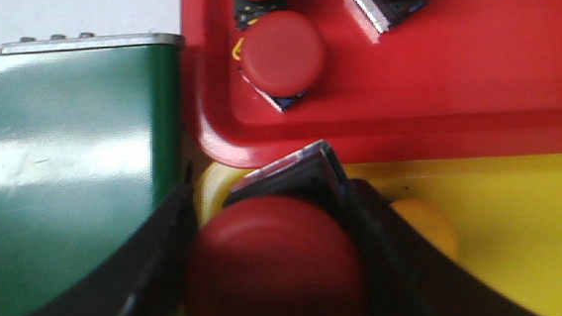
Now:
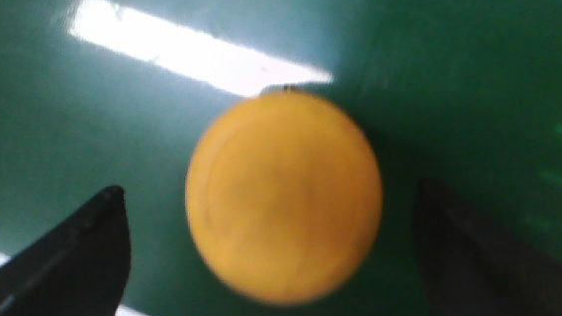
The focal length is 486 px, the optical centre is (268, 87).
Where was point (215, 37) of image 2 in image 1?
out of view
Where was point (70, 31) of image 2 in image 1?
out of view
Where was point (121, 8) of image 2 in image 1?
out of view
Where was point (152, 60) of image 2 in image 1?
out of view
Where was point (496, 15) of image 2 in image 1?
out of view
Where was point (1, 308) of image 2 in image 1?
on the gripper
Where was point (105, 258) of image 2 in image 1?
on the gripper
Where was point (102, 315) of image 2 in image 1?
on the gripper
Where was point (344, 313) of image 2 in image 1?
out of view
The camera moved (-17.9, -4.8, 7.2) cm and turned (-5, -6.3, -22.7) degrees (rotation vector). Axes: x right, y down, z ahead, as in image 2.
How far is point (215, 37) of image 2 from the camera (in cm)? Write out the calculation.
In image 1: out of view, so can't triangulate
Estimated depth ≈ 16.8 cm
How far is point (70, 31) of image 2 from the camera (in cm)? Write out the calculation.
In image 1: out of view, so can't triangulate
Estimated depth ≈ 17.4 cm
